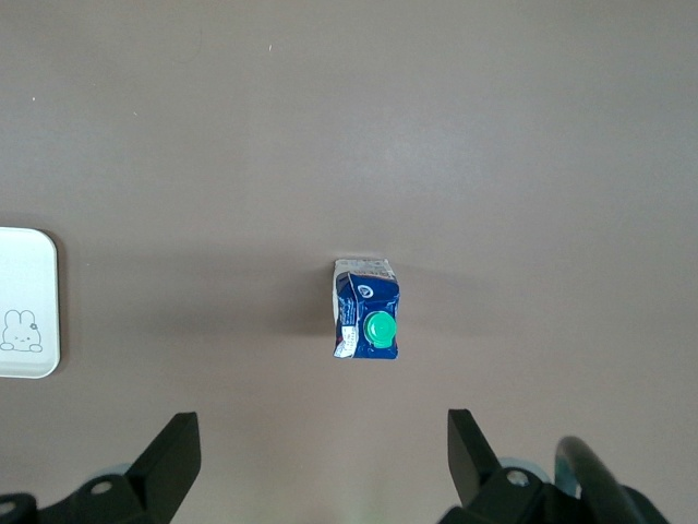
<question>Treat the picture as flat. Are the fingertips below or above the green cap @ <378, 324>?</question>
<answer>below</answer>
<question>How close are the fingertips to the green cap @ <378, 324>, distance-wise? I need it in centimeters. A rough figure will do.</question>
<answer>26 centimeters</answer>
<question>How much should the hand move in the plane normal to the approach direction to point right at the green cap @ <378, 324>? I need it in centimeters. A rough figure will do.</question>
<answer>4 centimeters right; 3 centimeters down</answer>
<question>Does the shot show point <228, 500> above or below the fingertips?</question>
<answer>below</answer>
